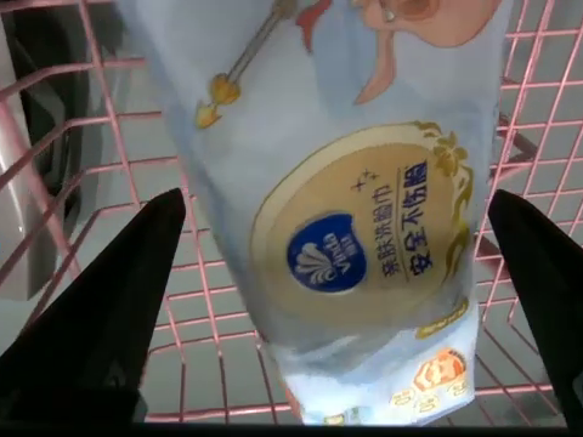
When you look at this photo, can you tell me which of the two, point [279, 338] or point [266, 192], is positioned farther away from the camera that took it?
point [279, 338]

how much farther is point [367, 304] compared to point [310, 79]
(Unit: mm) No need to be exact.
31 millimeters

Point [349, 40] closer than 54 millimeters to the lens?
no

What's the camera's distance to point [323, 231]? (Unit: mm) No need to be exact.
88 millimeters

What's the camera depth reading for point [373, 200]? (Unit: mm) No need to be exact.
86 millimeters

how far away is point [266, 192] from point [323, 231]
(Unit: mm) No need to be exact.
16 millimeters

